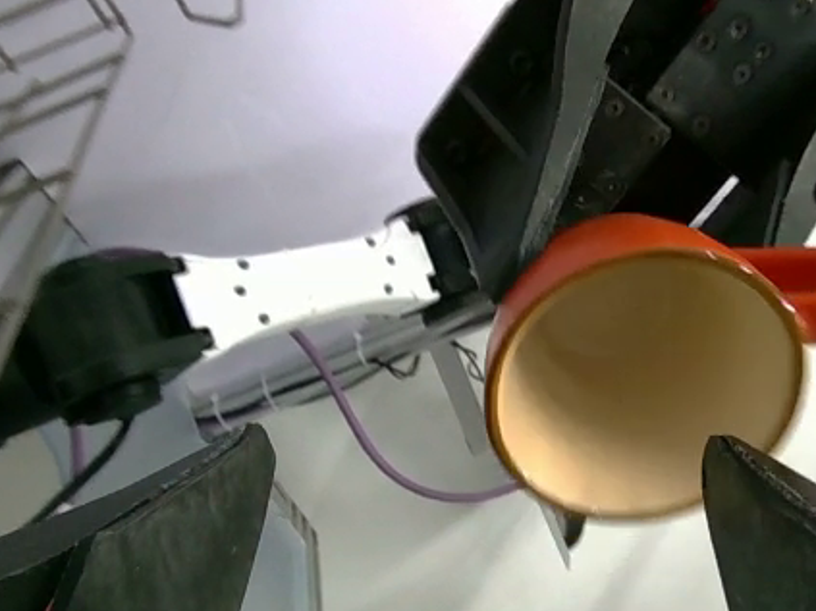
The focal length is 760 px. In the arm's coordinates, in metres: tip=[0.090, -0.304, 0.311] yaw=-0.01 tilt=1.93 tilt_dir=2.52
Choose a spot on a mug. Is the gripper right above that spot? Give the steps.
Mug: at (647, 340)
Spot straight below the gripper: (484, 445)
Offset right in the image ≈ -0.006 m (measured in the arm's xy plane; from this camera angle, the point appears right of the landing spot)
Offset up in the image ≈ 0.014 m
Image right, in the arm's axes = (cos(yaw), sin(yaw)) = (cos(-0.01), sin(-0.01)) = (1.000, -0.010)
Image up, in the arm's axes = (-sin(yaw), cos(yaw)) = (0.010, 1.000)
Move = offset right * image right + offset up * image up = -0.006 * (1.000, -0.010) + 0.014 * (0.010, 1.000) = (-0.006, 0.014) m
Goal = tip + move = (0.090, -0.304) + (-0.006, 0.014) = (0.084, -0.290) m
Distance to move = sqrt((-0.006)^2 + 0.014^2) = 0.015 m
Lined up (within 0.02 m)? 0.015 < 0.02, so yes
